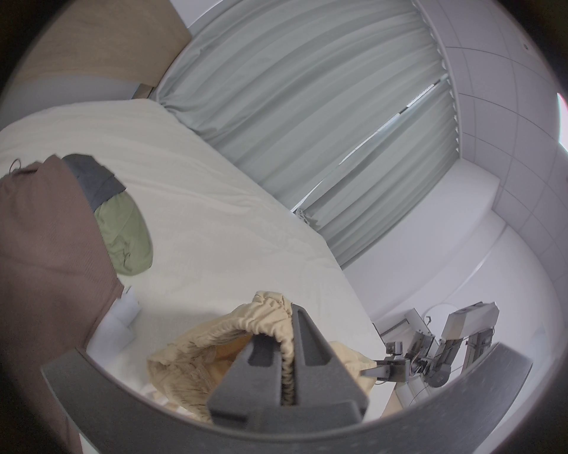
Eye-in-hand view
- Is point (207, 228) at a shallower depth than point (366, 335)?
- Yep.
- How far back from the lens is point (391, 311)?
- That's 176.8 cm.
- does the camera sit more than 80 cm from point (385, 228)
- Yep.
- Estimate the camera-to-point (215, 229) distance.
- I'd say 40.2 cm.
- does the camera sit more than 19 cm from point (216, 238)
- Yep.
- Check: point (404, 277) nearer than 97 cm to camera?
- Nope.
